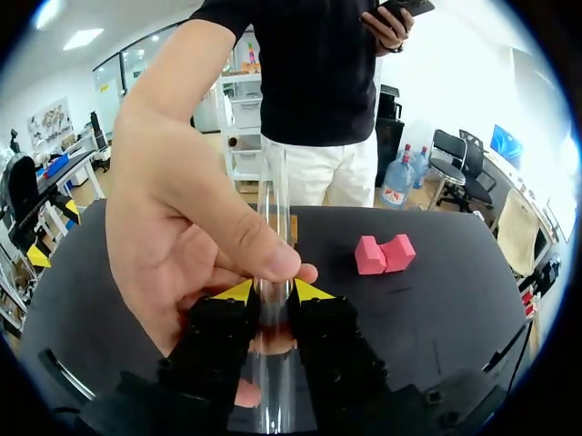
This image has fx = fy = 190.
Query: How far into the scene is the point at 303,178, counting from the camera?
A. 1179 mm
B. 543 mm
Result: B.
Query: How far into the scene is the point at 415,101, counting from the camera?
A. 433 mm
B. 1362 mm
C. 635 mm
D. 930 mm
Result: B.
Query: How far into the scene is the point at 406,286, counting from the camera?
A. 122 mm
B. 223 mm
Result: B.
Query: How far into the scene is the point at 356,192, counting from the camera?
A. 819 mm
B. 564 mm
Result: B.
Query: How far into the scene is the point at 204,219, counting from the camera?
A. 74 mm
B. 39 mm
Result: A.
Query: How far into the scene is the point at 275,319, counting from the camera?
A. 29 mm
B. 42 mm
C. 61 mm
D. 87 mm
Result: D.
